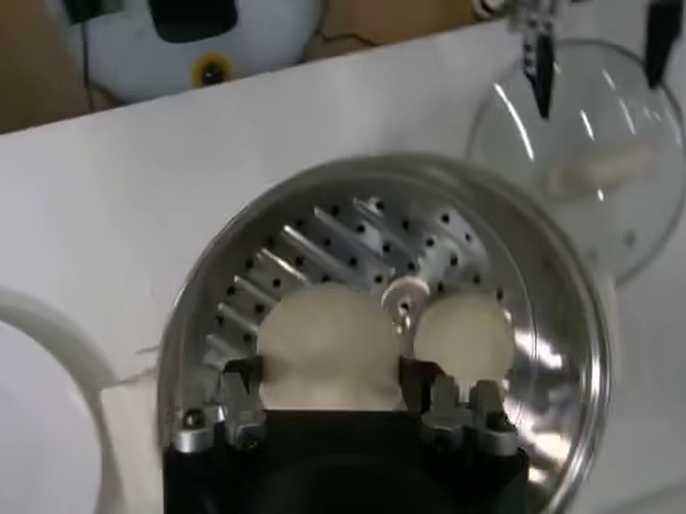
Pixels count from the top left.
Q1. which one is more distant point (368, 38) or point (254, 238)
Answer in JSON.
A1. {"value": "point (368, 38)"}

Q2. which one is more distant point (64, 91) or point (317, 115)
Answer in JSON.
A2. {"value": "point (64, 91)"}

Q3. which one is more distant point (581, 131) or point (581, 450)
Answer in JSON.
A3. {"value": "point (581, 131)"}

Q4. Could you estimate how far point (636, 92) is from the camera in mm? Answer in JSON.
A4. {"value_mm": 558}

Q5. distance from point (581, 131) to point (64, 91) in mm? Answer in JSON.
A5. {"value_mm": 1080}

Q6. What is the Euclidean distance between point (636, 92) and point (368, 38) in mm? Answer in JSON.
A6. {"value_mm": 818}

